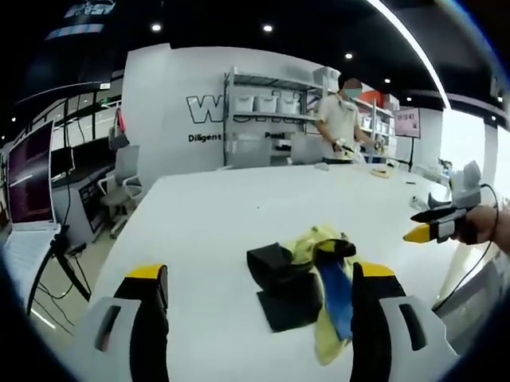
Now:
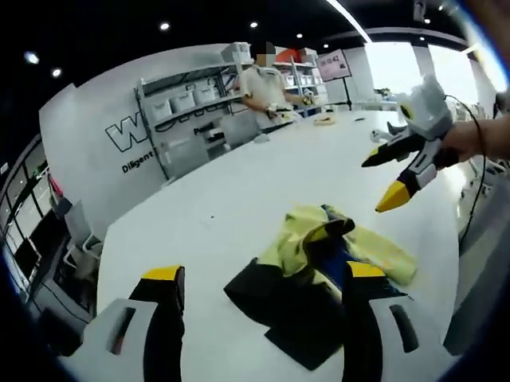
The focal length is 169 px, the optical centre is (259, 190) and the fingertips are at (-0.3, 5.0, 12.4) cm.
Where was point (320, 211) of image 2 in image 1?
[338, 235]
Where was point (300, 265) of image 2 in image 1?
[306, 259]
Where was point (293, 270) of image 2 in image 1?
[299, 261]
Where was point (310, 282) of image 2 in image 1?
[306, 271]
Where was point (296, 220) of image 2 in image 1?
[318, 233]
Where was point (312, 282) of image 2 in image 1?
[308, 272]
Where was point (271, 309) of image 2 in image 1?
[272, 277]
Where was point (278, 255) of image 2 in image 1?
[295, 247]
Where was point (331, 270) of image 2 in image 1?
[324, 273]
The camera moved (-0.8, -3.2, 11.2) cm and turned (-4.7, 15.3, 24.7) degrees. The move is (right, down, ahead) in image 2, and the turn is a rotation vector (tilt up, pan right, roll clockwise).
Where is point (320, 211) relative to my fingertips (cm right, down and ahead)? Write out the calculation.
In image 1: (338, 235)
Lens distortion: too large to triangulate
Depth ≈ 31.4 cm
Right of the camera ≈ 12.0 cm
Down from the camera ≈ 4.1 cm
From the fingertips = (right, down, depth) - fingertips = (12.0, 4.1, 31.4) - (-0.3, 5.0, 12.4) = (12.3, -0.9, 19.0) cm
Is that point where the fingertips would close? no
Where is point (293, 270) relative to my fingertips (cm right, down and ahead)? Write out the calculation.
In image 1: (299, 261)
Lens distortion: too large to triangulate
Depth ≈ 22.9 cm
Right of the camera ≈ 5.1 cm
Down from the camera ≈ 12.0 cm
From the fingertips = (right, down, depth) - fingertips = (5.1, 12.0, 22.9) - (-0.3, 5.0, 12.4) = (5.4, 7.0, 10.5) cm
Is that point where the fingertips would close? no
